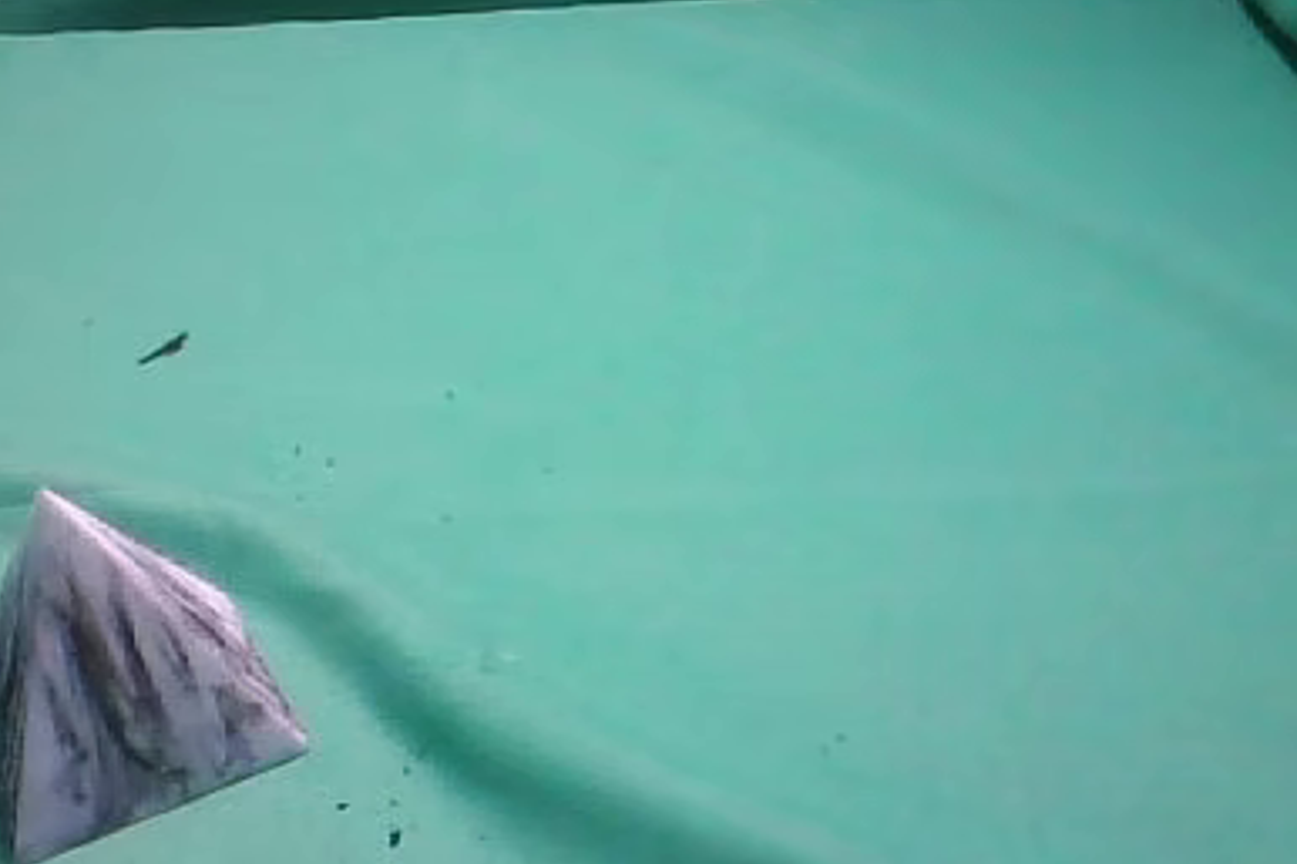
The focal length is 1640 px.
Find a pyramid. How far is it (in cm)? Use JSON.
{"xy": [119, 697], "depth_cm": 30.8}
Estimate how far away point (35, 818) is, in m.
0.305
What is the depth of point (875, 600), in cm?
35.8
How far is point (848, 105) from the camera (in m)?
0.569
